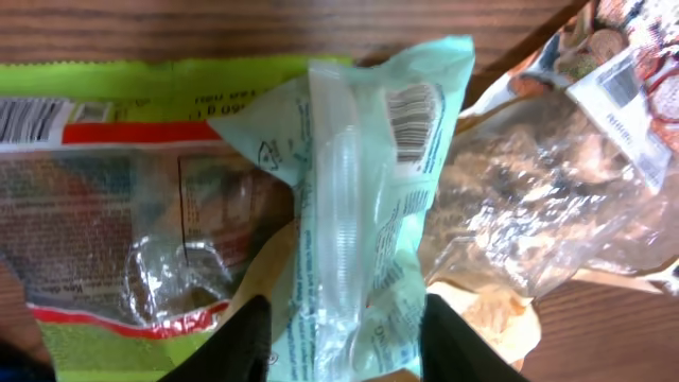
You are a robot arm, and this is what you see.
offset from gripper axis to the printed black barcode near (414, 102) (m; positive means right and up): (0.022, 0.052)
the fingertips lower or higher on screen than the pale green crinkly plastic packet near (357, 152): lower
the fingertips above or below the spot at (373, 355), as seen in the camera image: above
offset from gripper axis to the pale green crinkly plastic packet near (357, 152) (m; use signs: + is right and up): (0.005, 0.042)
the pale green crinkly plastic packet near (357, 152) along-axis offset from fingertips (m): 0.015
